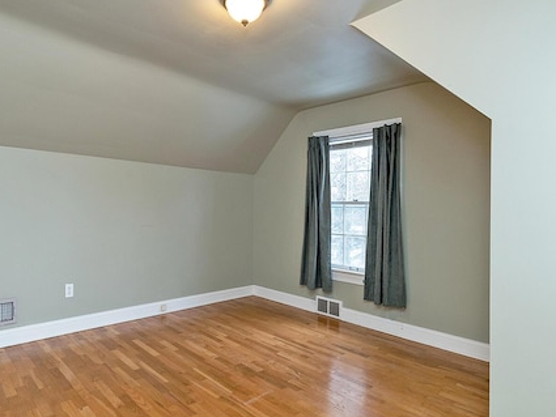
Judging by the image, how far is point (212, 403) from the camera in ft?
7.32

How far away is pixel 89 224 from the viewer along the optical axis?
3.53 metres

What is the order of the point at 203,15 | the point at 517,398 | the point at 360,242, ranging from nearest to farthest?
the point at 517,398, the point at 203,15, the point at 360,242

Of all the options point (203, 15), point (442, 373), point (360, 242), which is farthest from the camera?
point (360, 242)

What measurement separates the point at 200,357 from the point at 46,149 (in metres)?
2.47

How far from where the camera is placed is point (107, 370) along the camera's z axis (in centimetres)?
260

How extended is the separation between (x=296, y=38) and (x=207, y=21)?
0.68 metres

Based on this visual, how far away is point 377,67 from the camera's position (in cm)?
315

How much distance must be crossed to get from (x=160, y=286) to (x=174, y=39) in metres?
2.80

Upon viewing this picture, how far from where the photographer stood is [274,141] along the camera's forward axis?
4.81 metres

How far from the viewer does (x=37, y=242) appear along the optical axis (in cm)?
318

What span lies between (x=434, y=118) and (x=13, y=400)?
4065 millimetres

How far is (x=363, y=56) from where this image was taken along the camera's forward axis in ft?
9.62

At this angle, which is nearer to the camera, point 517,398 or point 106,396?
point 517,398

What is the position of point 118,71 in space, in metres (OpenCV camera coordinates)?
(-1.38, -1.18, 2.86)

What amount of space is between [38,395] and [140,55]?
262 centimetres

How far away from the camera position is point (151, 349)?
302 centimetres

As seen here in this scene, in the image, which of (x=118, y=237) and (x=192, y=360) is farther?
(x=118, y=237)

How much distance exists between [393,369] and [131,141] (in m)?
3.32

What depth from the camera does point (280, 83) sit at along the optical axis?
138 inches

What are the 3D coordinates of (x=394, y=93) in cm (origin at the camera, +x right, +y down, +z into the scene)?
(121, -121, 370)

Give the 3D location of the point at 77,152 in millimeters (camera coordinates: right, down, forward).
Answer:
(-2077, -583, 3416)
